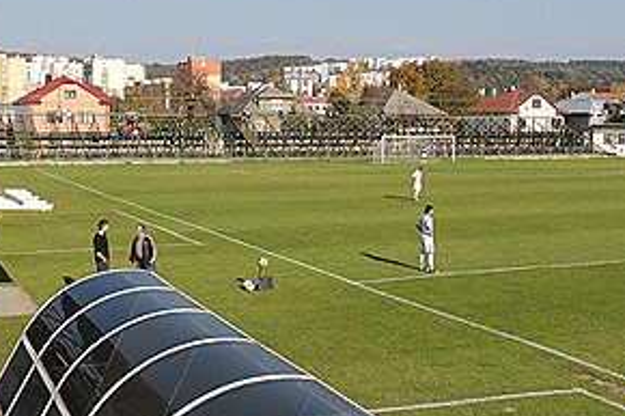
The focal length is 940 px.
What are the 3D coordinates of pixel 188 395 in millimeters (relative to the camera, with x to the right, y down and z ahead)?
(-626, 937, 4795)

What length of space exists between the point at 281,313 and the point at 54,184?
90.7 ft

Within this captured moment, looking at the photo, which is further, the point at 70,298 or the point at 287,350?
the point at 287,350

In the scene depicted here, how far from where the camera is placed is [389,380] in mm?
11836

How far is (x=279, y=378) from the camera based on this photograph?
4.82 m

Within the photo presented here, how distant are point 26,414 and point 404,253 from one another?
56.6ft

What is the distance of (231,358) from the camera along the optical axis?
510 centimetres

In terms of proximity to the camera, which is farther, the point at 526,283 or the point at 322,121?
the point at 322,121

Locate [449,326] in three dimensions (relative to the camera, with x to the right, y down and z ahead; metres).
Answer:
(2.09, 1.81, 15.01)

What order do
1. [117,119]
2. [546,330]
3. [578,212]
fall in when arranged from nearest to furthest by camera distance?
[546,330], [578,212], [117,119]

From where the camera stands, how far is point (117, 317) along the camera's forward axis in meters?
6.06

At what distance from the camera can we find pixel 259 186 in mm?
42720

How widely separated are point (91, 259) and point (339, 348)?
29.9 ft

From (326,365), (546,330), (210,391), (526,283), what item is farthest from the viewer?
(526,283)

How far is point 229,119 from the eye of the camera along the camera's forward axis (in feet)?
226

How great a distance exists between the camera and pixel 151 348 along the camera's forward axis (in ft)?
17.9

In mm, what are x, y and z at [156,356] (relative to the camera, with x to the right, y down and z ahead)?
(-873, 825, 5288)

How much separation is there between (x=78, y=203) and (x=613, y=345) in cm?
2280

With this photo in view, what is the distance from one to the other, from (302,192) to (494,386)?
92.7ft

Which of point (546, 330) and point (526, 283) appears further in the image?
point (526, 283)

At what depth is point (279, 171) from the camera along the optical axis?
5434 cm

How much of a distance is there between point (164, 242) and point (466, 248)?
24.7 ft

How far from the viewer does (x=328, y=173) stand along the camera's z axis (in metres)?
53.2
